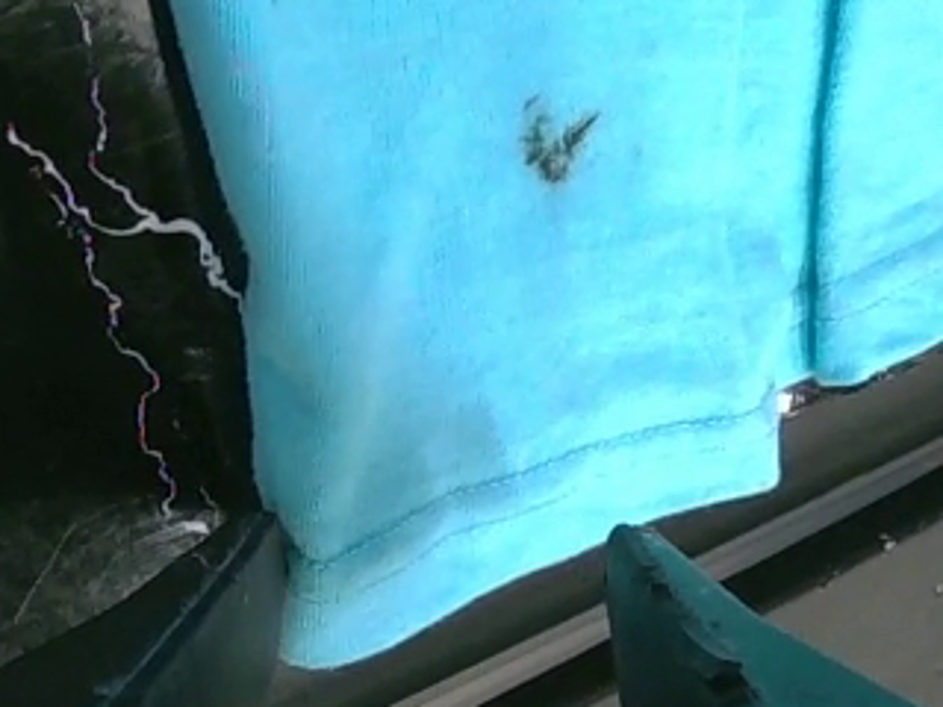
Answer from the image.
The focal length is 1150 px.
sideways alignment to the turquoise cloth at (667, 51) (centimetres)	right by 3.0
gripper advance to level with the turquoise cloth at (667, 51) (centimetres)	5.5
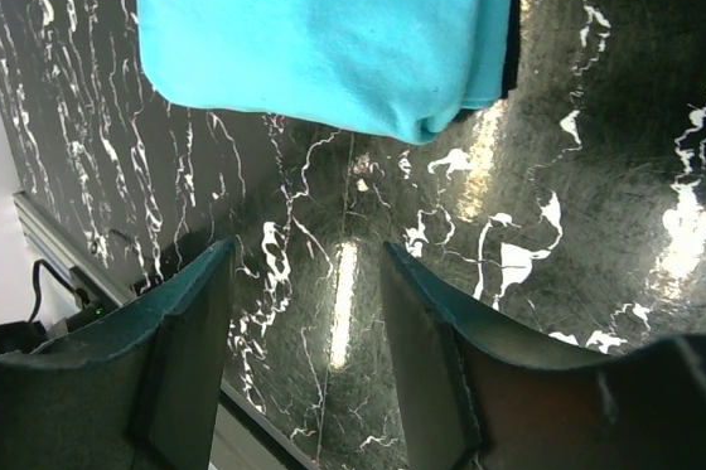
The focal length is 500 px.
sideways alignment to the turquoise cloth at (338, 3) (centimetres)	right by 1.2
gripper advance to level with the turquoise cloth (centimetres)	8.7
